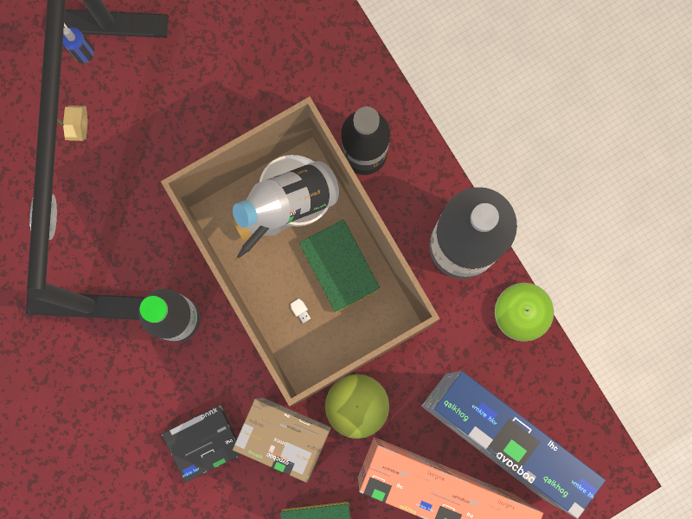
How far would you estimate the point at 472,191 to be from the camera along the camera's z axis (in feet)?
5.31

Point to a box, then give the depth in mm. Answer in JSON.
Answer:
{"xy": [201, 443], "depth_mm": 1807}

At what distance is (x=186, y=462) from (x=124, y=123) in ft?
1.49

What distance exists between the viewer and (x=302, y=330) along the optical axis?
1845 millimetres

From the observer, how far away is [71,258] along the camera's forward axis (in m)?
1.86

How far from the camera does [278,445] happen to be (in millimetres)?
1670

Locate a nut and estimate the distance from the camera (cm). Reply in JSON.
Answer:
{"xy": [75, 123], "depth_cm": 163.7}

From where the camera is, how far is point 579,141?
260.6cm

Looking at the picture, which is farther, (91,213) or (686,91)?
(686,91)

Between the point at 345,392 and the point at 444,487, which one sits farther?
the point at 345,392

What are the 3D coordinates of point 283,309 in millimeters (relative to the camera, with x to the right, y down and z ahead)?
(-82, 65, 1848)

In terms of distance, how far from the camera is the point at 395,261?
1697 millimetres

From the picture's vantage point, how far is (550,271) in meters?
2.58

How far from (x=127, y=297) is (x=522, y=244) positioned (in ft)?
3.17

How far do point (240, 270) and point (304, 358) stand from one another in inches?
5.61

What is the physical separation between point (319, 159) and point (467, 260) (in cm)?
32.8

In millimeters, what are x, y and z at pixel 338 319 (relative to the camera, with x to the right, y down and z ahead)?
(-10, 78, 1847)

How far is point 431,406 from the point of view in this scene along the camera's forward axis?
1.64 metres

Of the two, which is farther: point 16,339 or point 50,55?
point 16,339
